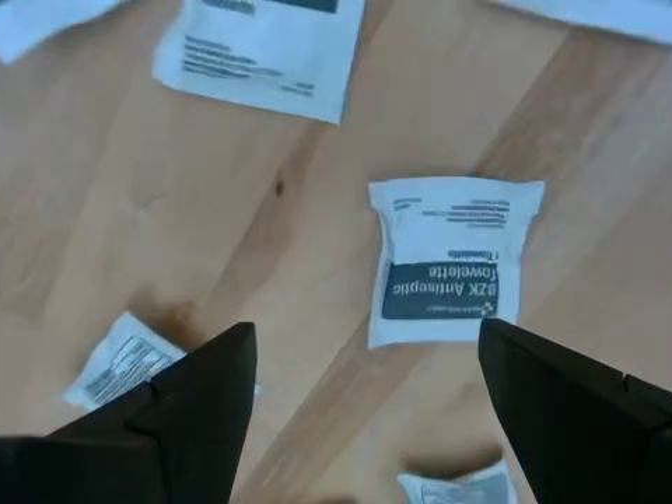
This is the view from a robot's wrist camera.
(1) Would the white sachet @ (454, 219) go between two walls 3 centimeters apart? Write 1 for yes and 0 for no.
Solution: 0
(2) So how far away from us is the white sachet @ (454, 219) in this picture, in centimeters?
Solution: about 12.9 centimeters
